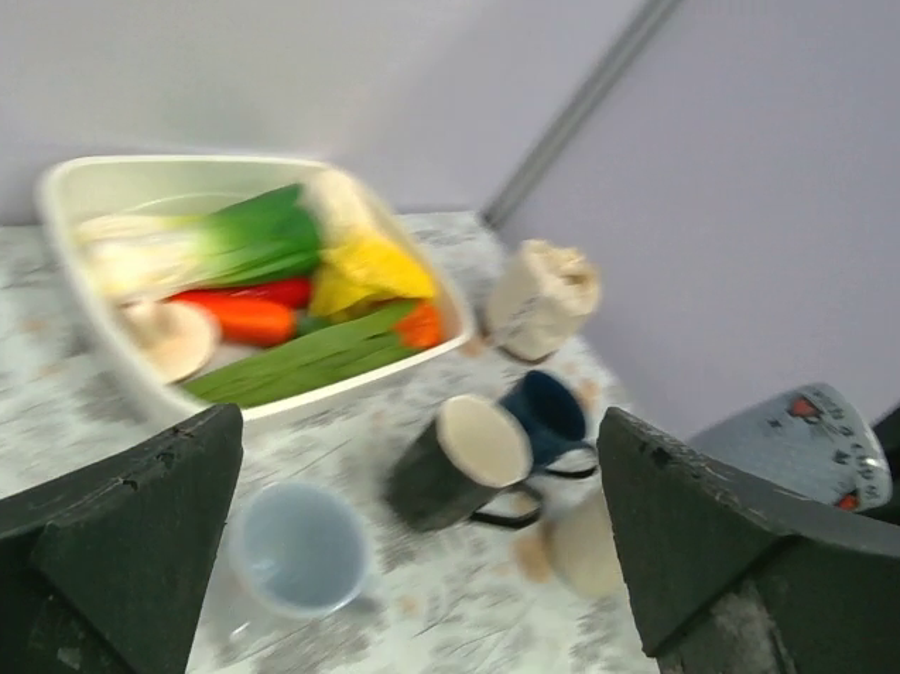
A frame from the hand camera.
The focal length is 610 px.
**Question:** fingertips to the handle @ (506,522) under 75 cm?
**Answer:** yep

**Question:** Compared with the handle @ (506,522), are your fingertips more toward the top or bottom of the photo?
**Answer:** top

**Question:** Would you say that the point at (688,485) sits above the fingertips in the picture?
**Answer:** nope

